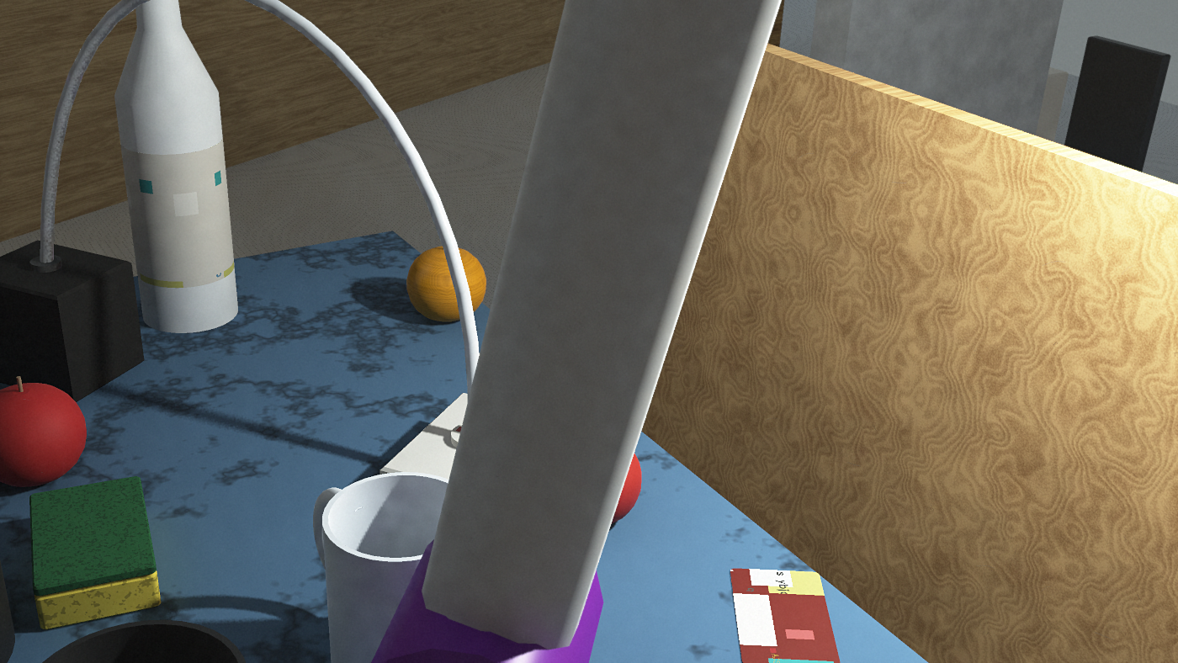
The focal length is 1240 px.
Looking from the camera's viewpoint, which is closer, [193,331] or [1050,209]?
[1050,209]

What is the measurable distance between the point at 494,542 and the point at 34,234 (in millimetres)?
3270

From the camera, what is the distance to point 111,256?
126.81 inches

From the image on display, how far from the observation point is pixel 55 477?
2.598 feet

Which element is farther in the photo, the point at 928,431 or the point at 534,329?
the point at 928,431

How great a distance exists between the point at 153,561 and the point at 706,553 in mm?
323

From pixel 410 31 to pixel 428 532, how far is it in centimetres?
395.9

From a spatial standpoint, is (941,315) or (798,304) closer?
(941,315)

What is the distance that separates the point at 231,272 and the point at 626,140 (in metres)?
0.73

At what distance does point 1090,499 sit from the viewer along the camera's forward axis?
33.21 inches

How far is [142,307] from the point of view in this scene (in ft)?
3.32

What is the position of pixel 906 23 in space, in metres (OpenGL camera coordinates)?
(0.495, 0.480, -1.941)

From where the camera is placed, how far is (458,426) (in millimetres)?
818

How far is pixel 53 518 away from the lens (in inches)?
28.38

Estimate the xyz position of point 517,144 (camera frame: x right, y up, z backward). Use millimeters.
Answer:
(-243, 632, -4203)

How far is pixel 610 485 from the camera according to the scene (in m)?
0.42

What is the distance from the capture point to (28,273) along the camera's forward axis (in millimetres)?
890
